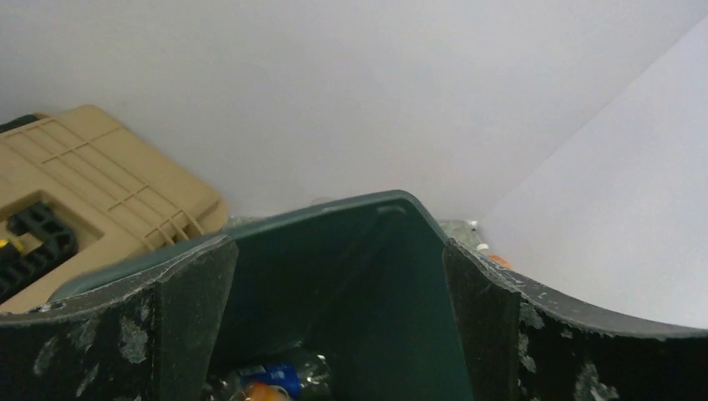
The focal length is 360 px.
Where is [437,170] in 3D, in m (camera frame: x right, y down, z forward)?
(0.185, -0.070, 0.795)

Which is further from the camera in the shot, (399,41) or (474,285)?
(399,41)

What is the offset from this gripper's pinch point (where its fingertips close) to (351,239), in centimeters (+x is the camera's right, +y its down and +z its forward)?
(0.4, 2.2, 24.6)

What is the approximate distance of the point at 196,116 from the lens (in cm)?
51.7

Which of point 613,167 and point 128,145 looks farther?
point 613,167

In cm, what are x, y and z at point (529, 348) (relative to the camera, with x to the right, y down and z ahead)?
(3.9, 3.2, 7.8)

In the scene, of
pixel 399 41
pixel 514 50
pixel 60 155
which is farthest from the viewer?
pixel 514 50

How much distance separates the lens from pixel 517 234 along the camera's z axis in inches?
37.03

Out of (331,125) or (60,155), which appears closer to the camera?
(60,155)

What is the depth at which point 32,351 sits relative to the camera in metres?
0.055

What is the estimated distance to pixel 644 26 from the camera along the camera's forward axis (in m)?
0.628

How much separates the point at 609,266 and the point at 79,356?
91.4 cm

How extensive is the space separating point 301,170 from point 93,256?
38.6cm

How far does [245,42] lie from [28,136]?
10.18 inches

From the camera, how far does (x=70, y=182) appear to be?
1.203 feet

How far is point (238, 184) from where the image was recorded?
0.647 m

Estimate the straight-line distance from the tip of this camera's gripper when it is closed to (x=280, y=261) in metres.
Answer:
0.197

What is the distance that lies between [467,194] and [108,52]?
0.773 metres

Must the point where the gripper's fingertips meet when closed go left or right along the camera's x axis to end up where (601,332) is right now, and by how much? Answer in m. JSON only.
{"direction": "right", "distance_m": 0.046}

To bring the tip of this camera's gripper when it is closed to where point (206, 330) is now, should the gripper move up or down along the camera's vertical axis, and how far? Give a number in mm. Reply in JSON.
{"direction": "down", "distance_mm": 25}

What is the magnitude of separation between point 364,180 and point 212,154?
30.2 cm

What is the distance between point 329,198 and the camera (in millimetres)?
758

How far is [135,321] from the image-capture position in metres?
0.081

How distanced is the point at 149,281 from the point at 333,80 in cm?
48.9

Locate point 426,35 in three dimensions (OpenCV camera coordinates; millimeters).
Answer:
(107, -244, 523)

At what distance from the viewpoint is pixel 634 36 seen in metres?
0.640

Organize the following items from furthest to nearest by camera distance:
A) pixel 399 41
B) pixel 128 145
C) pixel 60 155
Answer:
1. pixel 399 41
2. pixel 128 145
3. pixel 60 155
